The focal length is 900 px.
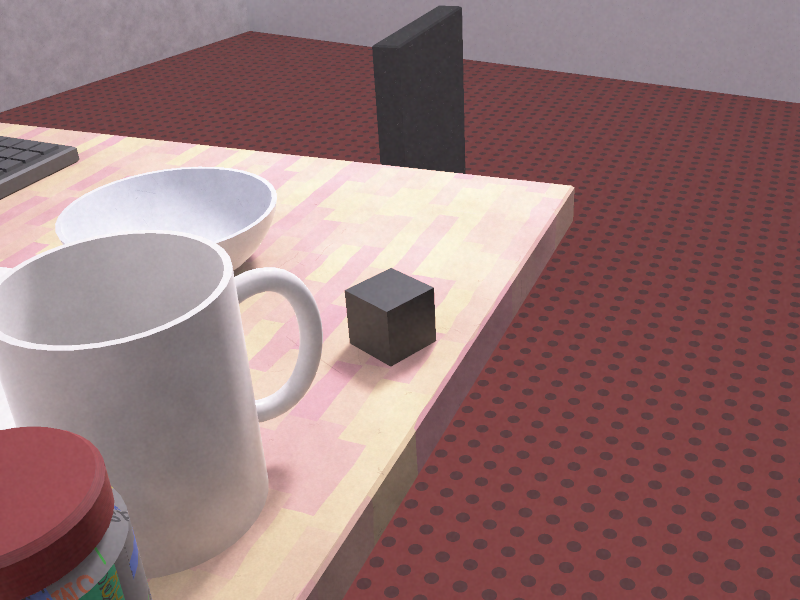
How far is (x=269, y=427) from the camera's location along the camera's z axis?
1.364 feet

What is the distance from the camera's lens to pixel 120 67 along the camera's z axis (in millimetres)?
4110

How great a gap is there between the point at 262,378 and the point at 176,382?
145mm

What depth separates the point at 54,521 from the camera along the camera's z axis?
216 millimetres

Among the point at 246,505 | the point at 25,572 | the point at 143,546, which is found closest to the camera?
the point at 25,572

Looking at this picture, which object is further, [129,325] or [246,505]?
[129,325]

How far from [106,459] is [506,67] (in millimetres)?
3733

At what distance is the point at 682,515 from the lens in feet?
4.916

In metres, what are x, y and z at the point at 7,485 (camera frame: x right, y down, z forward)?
(-0.100, 0.047, 0.228)

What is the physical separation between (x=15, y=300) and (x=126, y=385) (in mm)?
75

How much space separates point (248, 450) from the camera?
34.9 centimetres

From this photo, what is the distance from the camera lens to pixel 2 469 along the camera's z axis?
0.768 ft

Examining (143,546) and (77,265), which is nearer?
(143,546)

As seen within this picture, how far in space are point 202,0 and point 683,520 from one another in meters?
3.726

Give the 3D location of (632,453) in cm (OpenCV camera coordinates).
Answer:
(42.5, 28.1, 164.1)

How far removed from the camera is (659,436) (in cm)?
167.8

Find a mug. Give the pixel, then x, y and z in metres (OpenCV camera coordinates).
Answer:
[154,381], at (-0.082, 0.027, 0.301)

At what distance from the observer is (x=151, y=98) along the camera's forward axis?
12.283 ft
